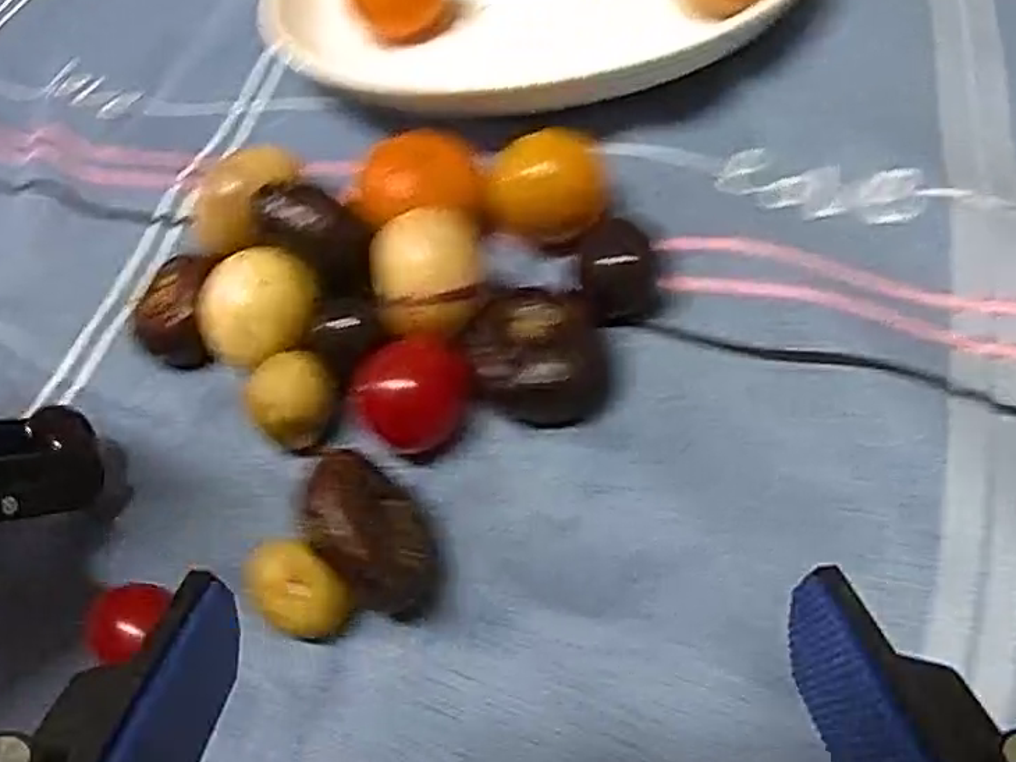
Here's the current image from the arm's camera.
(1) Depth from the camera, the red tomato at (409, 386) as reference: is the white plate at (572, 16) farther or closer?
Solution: farther
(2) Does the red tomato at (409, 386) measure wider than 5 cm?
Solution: Nope.
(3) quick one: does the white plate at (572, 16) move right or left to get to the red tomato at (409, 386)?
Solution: left
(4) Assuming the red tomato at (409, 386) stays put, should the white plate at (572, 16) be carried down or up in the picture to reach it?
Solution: down
